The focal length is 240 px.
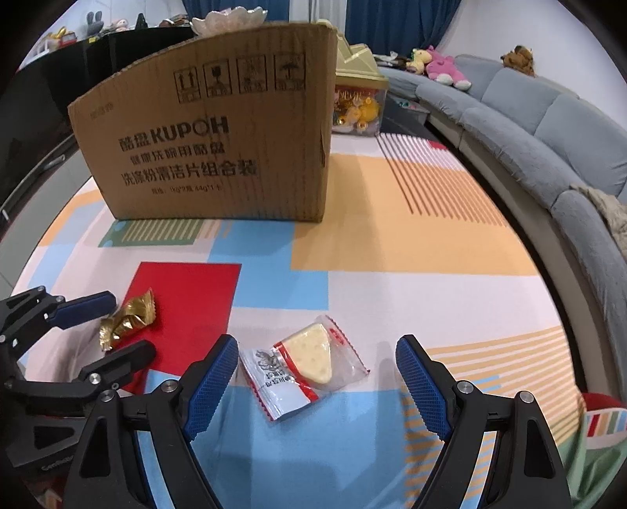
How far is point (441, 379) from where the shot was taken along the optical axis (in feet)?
0.246

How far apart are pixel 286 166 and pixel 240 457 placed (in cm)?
17.5

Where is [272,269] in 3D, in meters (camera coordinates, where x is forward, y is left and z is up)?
(0.164, 0.031, 0.000)

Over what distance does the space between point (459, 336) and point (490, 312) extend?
0.040m

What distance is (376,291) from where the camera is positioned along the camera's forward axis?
0.510 feet

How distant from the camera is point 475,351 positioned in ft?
0.419

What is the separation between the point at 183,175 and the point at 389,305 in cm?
17.7

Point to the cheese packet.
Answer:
(304, 371)

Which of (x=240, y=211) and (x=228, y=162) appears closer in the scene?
(x=228, y=162)

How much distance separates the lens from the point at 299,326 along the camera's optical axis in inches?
5.48

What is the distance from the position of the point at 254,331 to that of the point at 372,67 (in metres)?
0.361

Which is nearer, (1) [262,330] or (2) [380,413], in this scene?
(2) [380,413]

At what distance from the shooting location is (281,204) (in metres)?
0.180

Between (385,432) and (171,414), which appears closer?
(171,414)

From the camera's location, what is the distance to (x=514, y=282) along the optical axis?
0.534ft

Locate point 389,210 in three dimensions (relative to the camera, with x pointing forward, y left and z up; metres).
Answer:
(0.210, -0.066, 0.054)

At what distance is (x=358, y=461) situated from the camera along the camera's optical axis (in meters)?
0.091

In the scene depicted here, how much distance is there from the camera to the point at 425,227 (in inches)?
7.82
